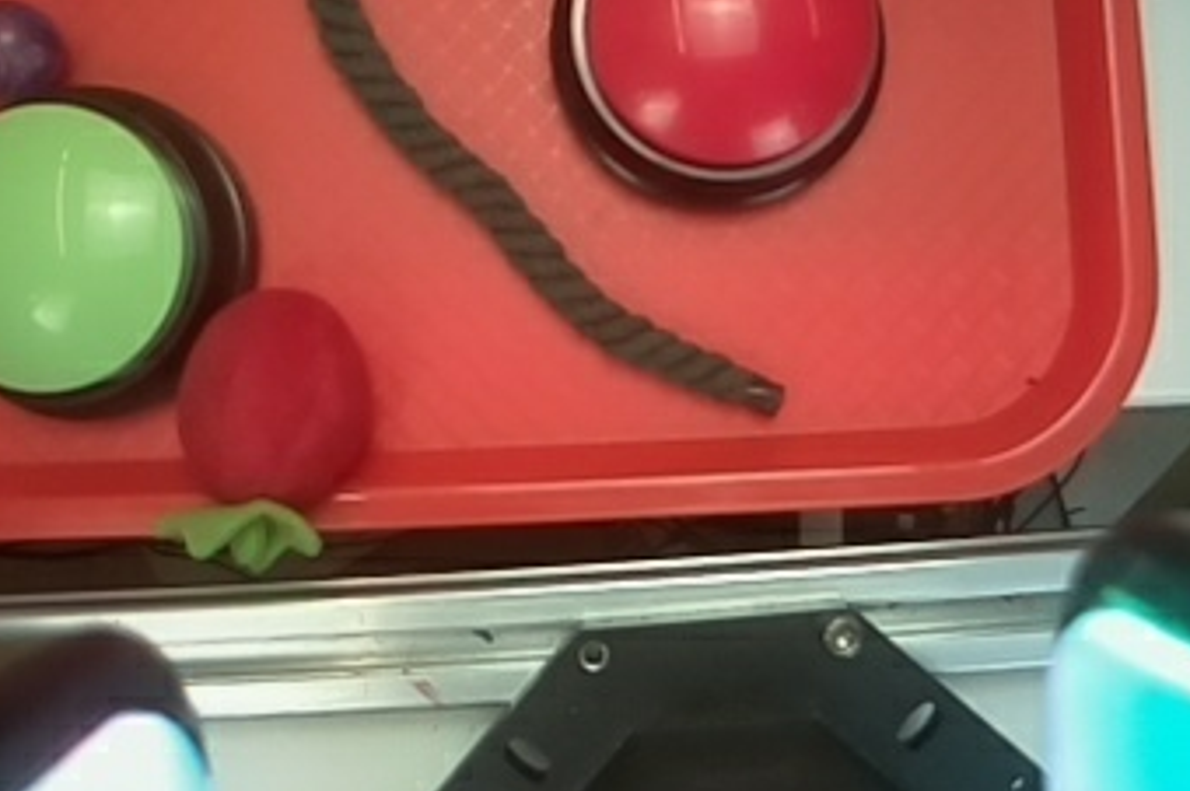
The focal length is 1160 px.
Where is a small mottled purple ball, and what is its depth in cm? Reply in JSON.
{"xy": [8, 40], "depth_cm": 28.3}
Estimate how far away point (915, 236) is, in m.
0.31
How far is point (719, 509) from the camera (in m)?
0.29
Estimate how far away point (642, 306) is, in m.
0.30
